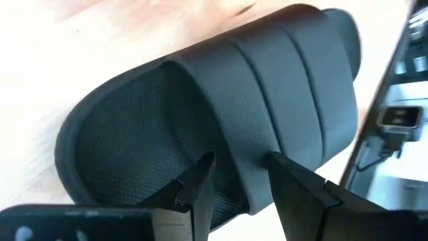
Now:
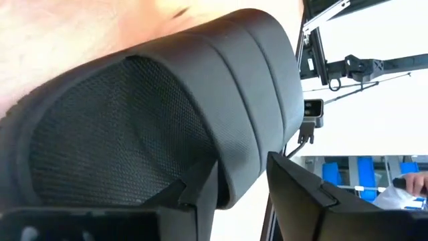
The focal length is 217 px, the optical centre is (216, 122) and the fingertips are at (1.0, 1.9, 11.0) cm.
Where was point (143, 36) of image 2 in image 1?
[206, 33]
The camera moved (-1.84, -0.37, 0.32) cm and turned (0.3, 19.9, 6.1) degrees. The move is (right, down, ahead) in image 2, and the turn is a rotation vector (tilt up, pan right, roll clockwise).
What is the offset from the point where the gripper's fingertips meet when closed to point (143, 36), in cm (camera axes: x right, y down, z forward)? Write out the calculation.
Match in image 1: (206, 33)
Lens distortion: small
Corrected for the turn = (206, 33) rotated by (-0.3, -19.9, -6.1) degrees = (116, 32)
Parallax in x = 116 − 143 = -27 px
Pixels from centre = 116 − 216 = -100 px
Depth = (focal length × move right − pixels from centre × move ahead) / parallax = (217 × (-1.84) − (-100) × 0.32) / (-27) = (-399.28 − (-32)) / (-27) = -367.28 / (-27) = 13.6 cm
Right of the camera = (x − centre x) × depth / focal length = (143 − 216) × 13.6 / 217 = -4.6 cm
Down from the camera = (y − centre y) × depth / focal length = (36 − 122) × 13.6 / 217 = -5.4 cm
Offset = (right, down, depth) − fingertips = (-4.6, -5.4, 13.6) − (1.0, 1.9, 11.0) = (-5.6, -7.3, 2.6) cm
Would the fingertips close on that exact spot? no
